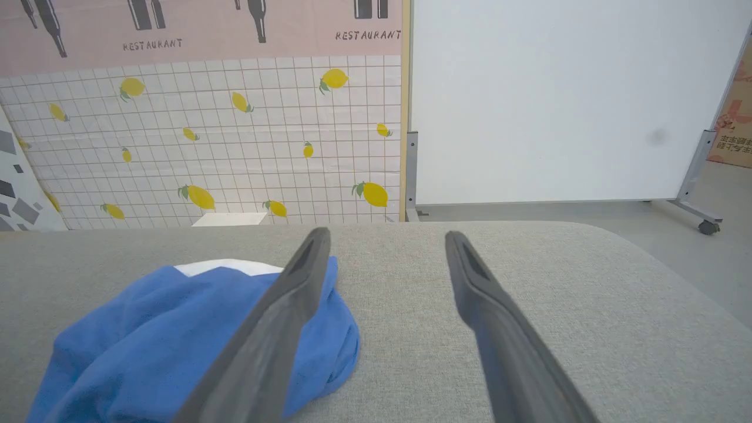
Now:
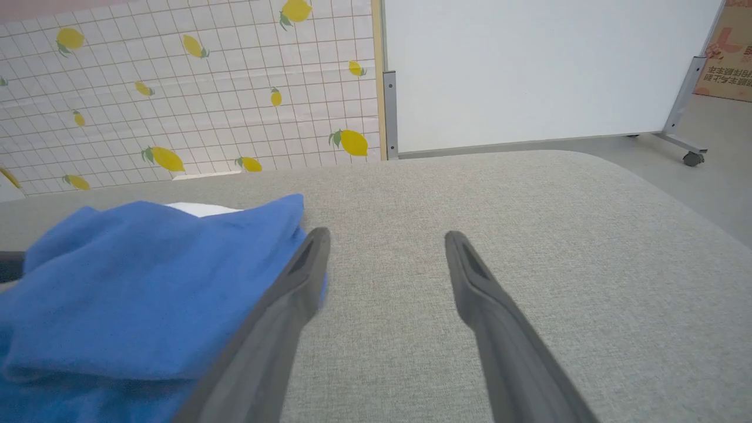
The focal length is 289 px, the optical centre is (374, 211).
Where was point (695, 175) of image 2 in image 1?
[710, 244]
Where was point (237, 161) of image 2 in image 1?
[265, 204]
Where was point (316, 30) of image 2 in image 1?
[351, 96]
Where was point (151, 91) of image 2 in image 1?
[197, 137]
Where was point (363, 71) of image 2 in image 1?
[389, 133]
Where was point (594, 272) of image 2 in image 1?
[604, 355]
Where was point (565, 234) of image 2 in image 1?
[578, 314]
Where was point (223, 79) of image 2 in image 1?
[262, 131]
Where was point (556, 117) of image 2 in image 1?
[569, 180]
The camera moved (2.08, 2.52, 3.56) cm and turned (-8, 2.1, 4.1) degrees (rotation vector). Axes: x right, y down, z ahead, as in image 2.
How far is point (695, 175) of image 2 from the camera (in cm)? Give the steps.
In image 1: (710, 244)
Lens distortion: too large to triangulate
Depth ≈ 87.3 cm
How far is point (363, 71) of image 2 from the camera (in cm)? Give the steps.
In image 1: (389, 133)
Lens distortion: small
Corrected for the turn = (389, 133) rotated by (8, -2.1, -4.1) degrees = (371, 87)
Parallax in y = 87 - 71 = 16 px
Pixels from centre = 87 - 211 = -124 px
Depth = (focal length × move down - pixels from centre × move ahead) / parallax = (289 × 2.52 - (-124) × 3.56) / 16 = (728.28 - (-441.44)) / 16 = 1169.72 / 16 = 73.1 cm
